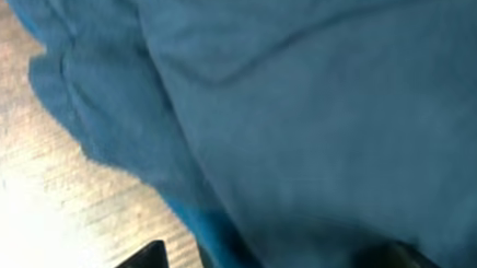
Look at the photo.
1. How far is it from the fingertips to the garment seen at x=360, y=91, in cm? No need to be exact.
Measured at the fingertips, my distance to the garment seen at x=360, y=91 is 5 cm.
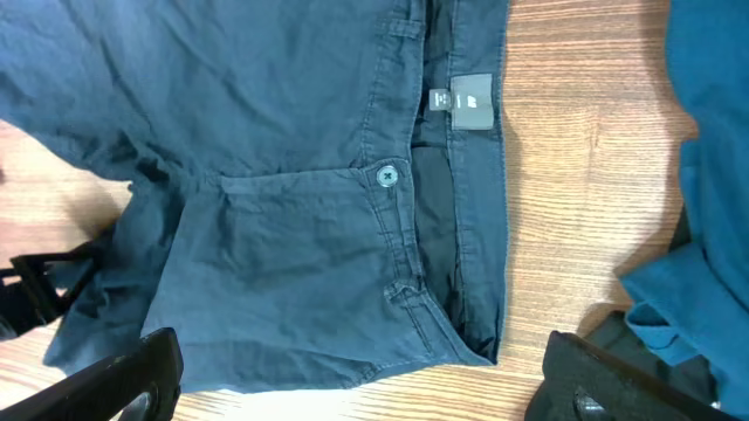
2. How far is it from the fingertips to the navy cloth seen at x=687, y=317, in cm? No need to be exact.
Measured at the fingertips, my distance to the navy cloth seen at x=687, y=317 is 26 cm.
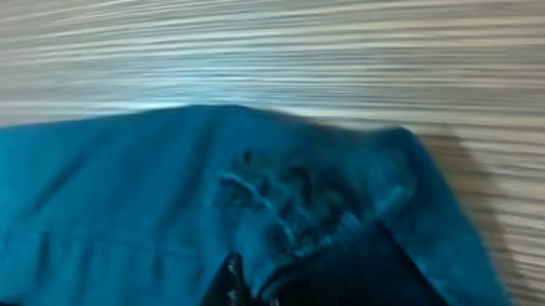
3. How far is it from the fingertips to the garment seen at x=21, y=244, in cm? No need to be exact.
Measured at the fingertips, my distance to the garment seen at x=21, y=244 is 9 cm.
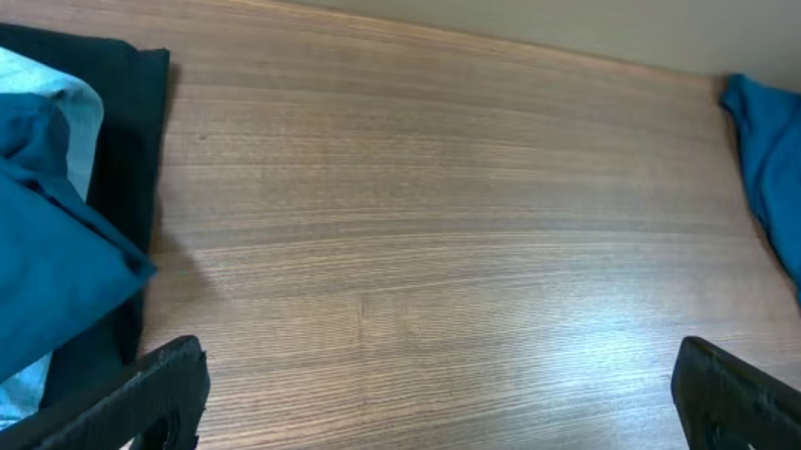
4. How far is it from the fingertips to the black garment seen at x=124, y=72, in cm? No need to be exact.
Measured at the fingertips, my distance to the black garment seen at x=124, y=72 is 38 cm.
